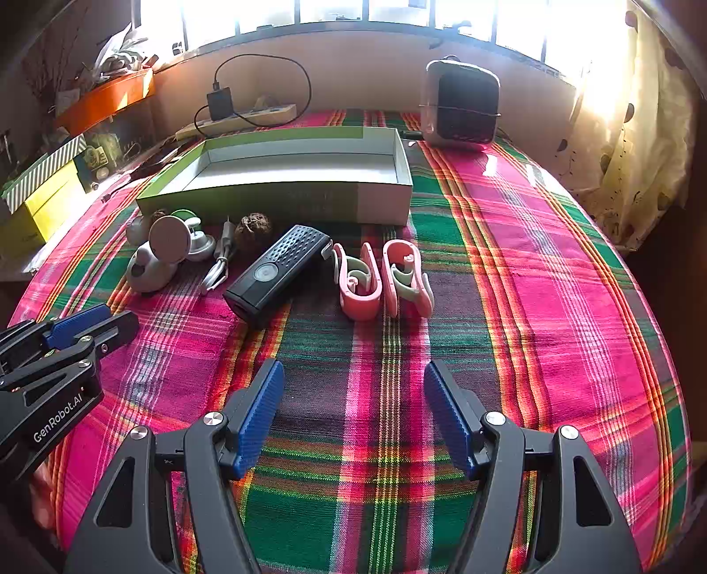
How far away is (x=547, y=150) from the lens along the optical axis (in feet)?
1.619

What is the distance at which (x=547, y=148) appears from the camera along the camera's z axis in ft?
1.603

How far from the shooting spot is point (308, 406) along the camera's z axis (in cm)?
11.3

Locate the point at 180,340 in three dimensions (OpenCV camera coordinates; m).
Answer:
(-0.099, 0.026, 0.133)

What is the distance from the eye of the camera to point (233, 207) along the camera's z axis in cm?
18.9

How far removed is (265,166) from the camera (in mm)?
271

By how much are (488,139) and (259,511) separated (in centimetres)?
45.1

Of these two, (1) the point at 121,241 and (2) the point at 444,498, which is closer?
(2) the point at 444,498

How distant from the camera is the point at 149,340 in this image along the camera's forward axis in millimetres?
131

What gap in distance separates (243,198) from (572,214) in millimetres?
354

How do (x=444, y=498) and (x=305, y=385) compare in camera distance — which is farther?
(x=305, y=385)

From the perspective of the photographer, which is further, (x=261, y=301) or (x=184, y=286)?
(x=184, y=286)

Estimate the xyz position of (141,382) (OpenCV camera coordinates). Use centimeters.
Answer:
(-11.8, 4.8, 11.3)

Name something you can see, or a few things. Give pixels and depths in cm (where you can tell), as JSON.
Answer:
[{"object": "white round gadget", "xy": [150, 270], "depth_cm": 14.9}, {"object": "white cable", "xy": [217, 270]}, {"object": "shallow green box", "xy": [283, 199], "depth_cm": 18.2}, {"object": "curtain", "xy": [628, 133]}, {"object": "grey speaker", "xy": [460, 104], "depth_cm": 26.9}]

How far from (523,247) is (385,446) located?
0.605 feet

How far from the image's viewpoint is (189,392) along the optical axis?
11.4cm

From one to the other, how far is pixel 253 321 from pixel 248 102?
59.5 centimetres

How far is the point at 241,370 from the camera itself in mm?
123
